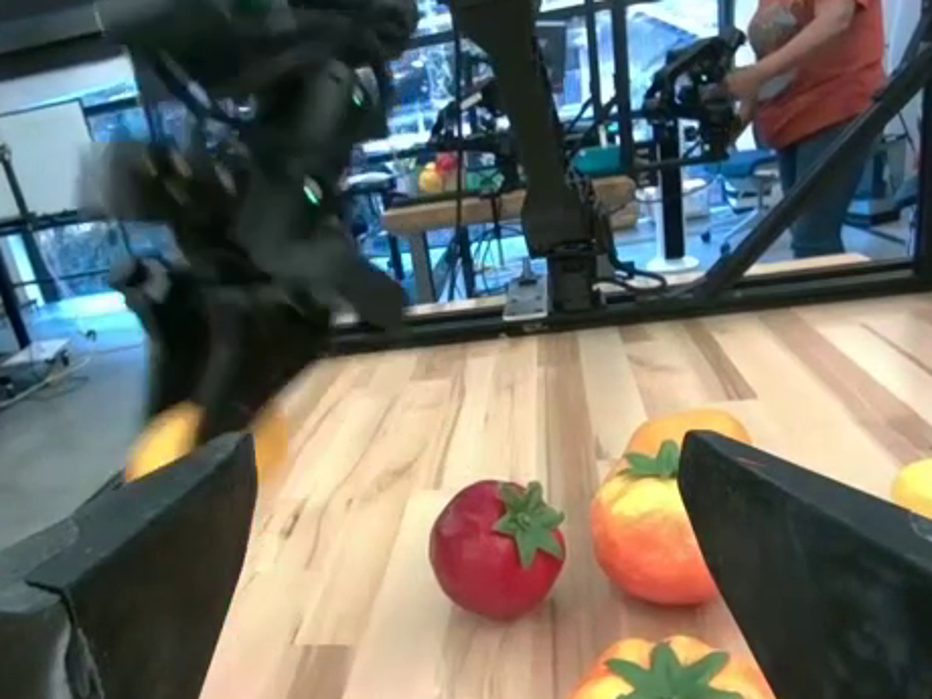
planar fingertip move to the red fruit seen at [497, 550]: 3 centimeters to the right; 14 centimeters down
the red fruit seen at [497, 550] z distance from camera: 31 centimeters
lateral correction for the green leafy cap seen at [529, 523]: 5 centimeters to the right
